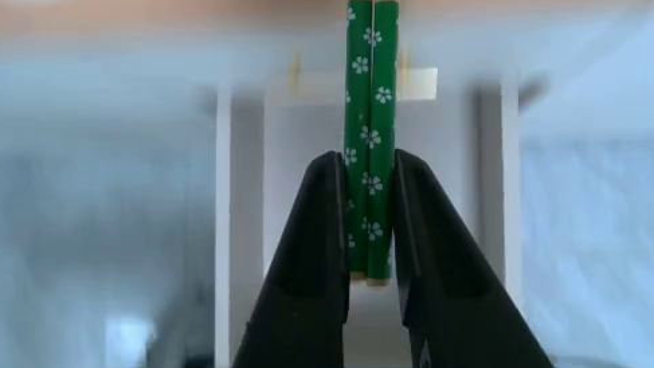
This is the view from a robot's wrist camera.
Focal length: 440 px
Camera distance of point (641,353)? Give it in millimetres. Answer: About 854 mm
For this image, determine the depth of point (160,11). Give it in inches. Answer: About 10.0 in
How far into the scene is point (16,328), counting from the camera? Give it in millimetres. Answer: About 1178 mm
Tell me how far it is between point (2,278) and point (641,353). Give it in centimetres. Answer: About 150.6 cm
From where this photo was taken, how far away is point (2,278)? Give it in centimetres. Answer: About 116.6 cm
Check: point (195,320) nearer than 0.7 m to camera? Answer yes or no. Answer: No
